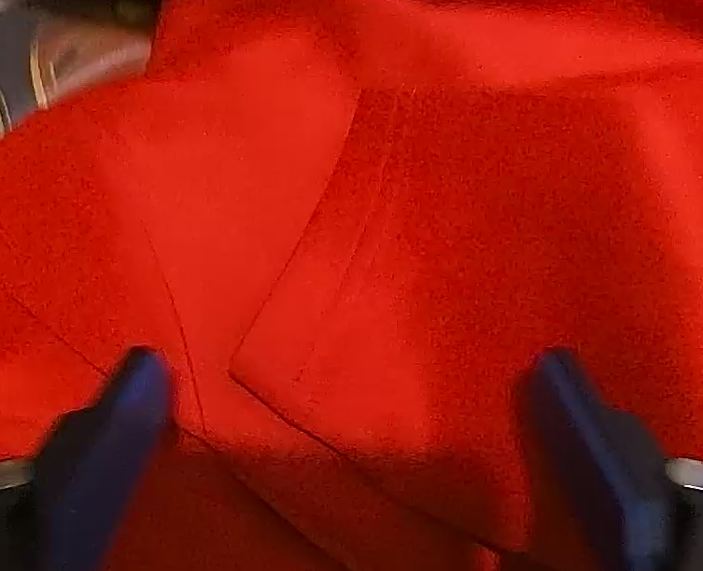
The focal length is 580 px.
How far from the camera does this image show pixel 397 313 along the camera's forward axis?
143 millimetres

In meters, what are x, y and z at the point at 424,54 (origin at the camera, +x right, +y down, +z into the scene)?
(0.024, -0.076, 0.178)

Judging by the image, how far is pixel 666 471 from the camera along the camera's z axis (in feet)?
0.246

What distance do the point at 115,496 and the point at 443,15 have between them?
0.180 m

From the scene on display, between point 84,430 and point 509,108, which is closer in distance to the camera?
point 84,430

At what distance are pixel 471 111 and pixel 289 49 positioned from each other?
0.221ft

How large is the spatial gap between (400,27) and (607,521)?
16.5 cm

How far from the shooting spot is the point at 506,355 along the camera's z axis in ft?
0.446

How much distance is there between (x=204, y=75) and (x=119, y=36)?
10.0 centimetres

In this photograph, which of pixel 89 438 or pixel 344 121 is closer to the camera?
pixel 89 438

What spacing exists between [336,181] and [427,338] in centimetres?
5.1

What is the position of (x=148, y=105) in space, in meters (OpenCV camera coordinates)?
(-0.060, -0.052, 0.157)

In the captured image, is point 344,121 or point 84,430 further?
point 344,121

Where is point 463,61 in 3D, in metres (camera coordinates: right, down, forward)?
(0.037, -0.073, 0.175)

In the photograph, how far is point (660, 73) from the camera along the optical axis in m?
0.174

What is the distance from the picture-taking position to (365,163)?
162mm

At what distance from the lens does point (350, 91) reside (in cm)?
17.6

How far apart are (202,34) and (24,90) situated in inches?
3.94

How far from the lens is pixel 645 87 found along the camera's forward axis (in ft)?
0.548

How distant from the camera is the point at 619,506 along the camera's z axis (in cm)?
7.2

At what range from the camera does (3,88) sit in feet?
0.731
